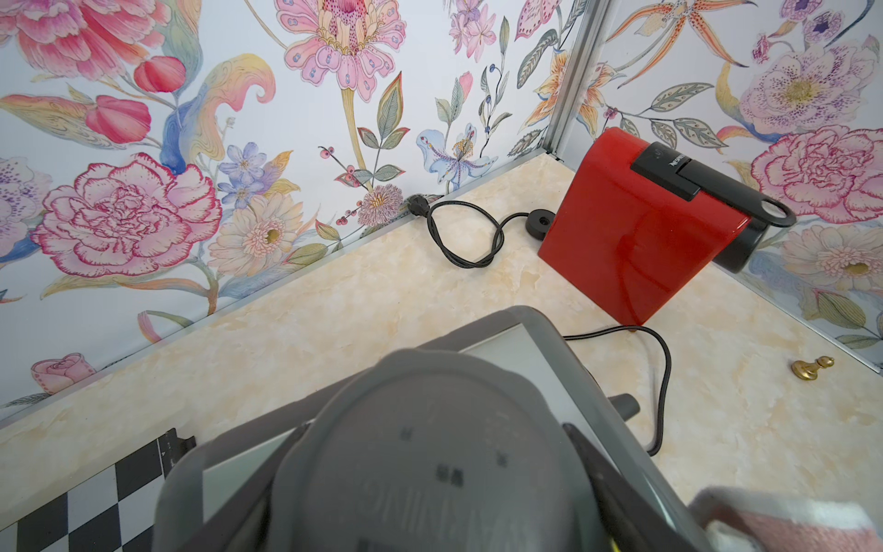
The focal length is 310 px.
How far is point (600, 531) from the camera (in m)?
0.07
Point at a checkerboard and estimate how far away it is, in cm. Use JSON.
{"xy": [99, 518], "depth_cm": 27.4}
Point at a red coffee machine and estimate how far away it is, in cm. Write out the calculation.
Location: (651, 215)
Edges: (623, 323), (702, 164)
Size in pixels = sqrt((702 - 623)^2 + (323 - 164)^2) = 178 px
True size ≈ 21.6 cm
Depth = focal length * true size / size in pixels = 310 * 21.6 / 178 = 37.6 cm
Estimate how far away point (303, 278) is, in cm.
48.1
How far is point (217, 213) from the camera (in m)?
0.38
